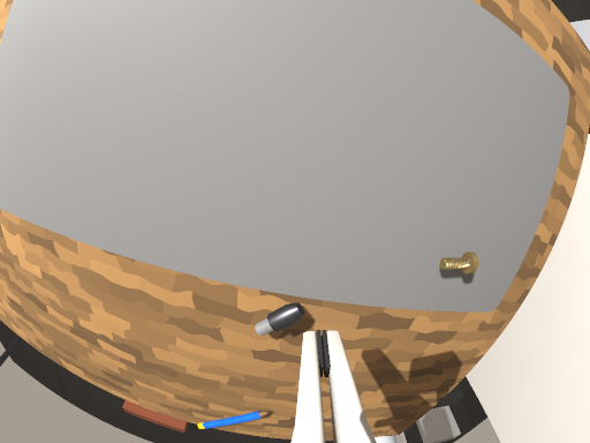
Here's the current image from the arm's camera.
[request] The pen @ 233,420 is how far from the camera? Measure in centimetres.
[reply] Approximately 22.1 centimeters.
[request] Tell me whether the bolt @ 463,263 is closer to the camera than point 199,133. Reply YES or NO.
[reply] NO.
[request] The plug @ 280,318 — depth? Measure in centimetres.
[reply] Approximately 15.1 centimeters.
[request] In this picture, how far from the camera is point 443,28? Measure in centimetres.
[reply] Approximately 9.9 centimeters.
